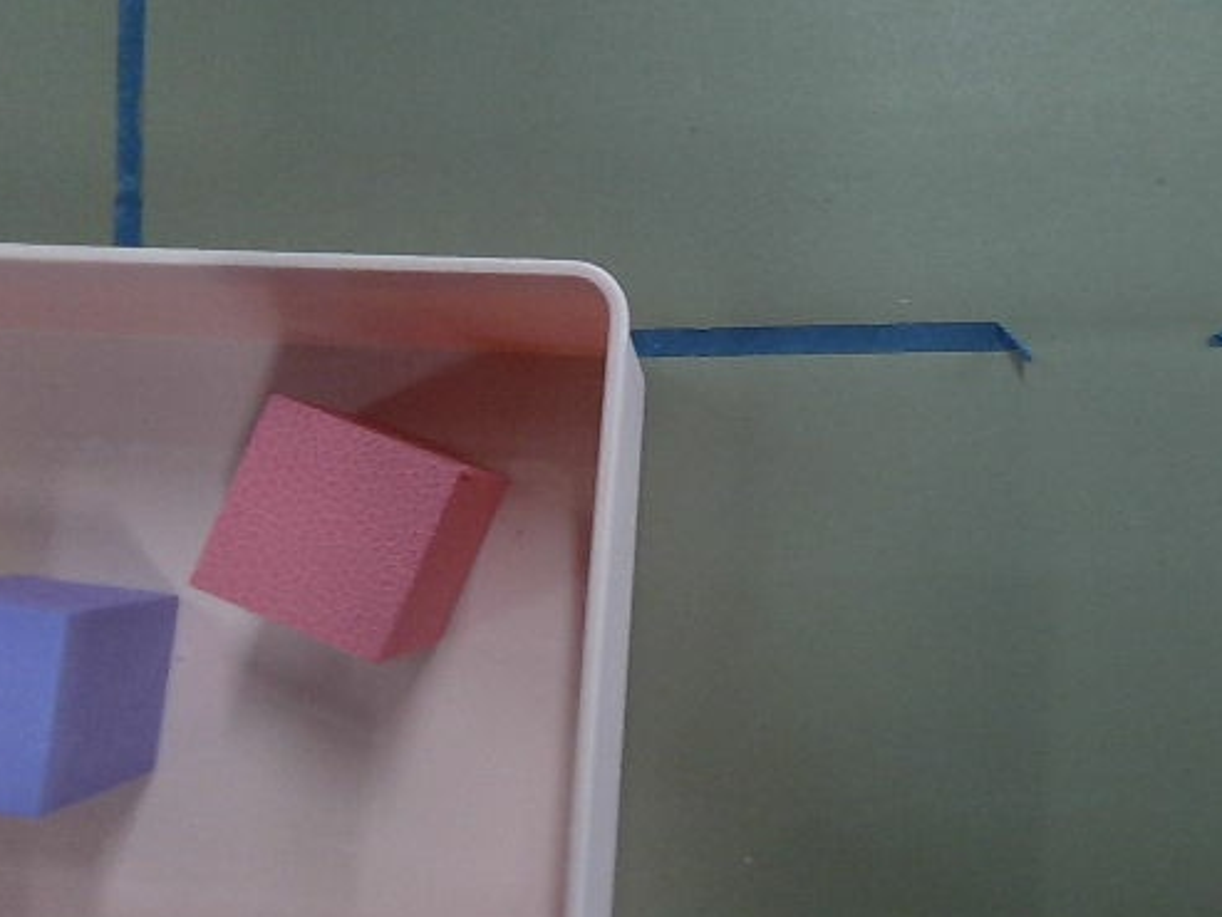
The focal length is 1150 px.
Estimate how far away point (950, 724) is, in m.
0.384
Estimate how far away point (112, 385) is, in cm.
40.3
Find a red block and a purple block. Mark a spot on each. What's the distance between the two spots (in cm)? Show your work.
Red block: pixel (348, 531), depth: about 33.4 cm
Purple block: pixel (63, 660), depth: about 33.9 cm
Gap in the image plane: about 9.5 cm
Depth gap = 33.9 - 33.4 = 0.5 cm
Straight-line distance = sqrt(gap in the image plane^2 + depth gap^2) = sqrt(9.5^2 + 0.5^2) = 9.5 cm
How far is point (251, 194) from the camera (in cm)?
40.8
